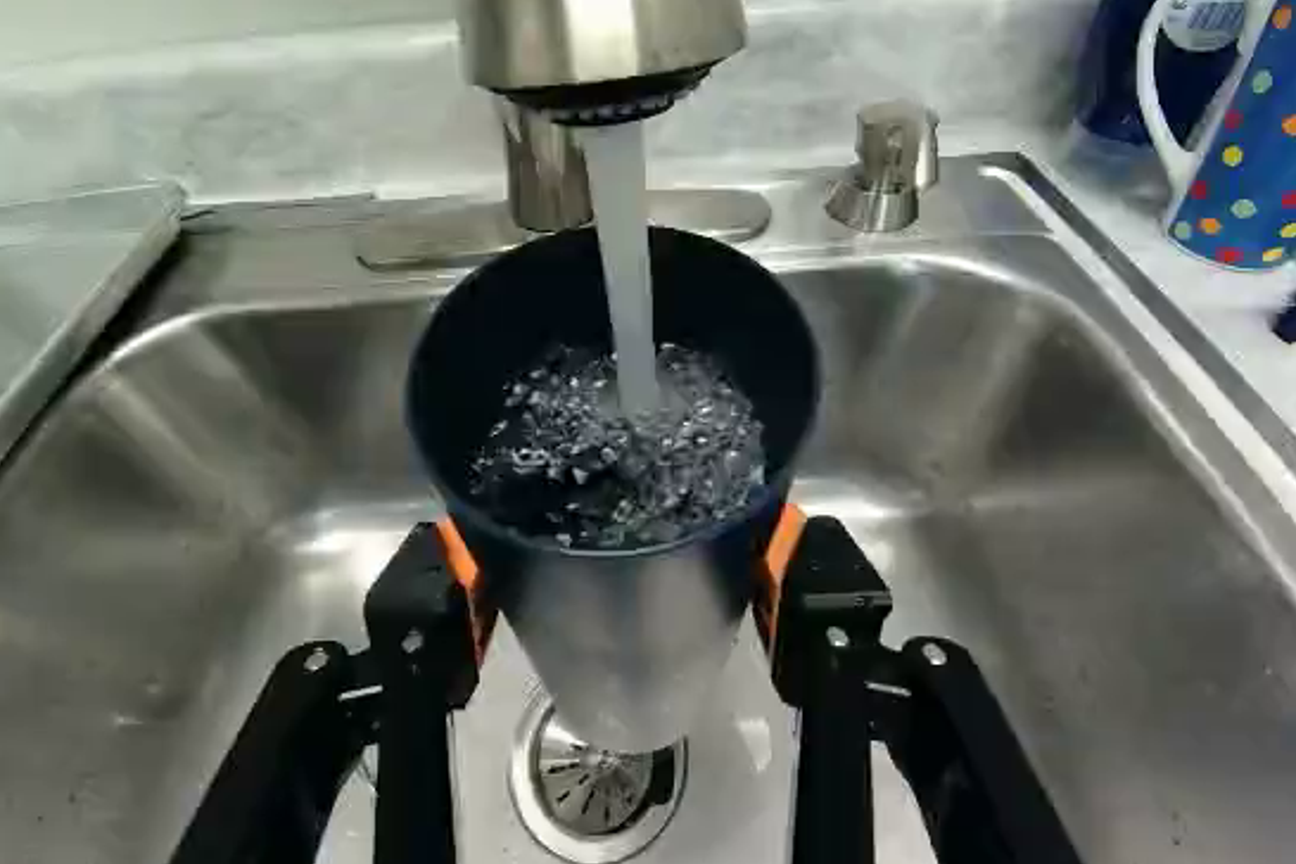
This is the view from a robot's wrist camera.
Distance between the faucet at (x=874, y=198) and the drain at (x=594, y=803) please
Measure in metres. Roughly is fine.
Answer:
Around 0.40 metres
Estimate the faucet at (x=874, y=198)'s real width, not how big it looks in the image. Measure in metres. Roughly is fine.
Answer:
Around 0.04 metres
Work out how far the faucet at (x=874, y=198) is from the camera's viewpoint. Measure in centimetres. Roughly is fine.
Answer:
Around 33 centimetres
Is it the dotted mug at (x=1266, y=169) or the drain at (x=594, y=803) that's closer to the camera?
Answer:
The dotted mug
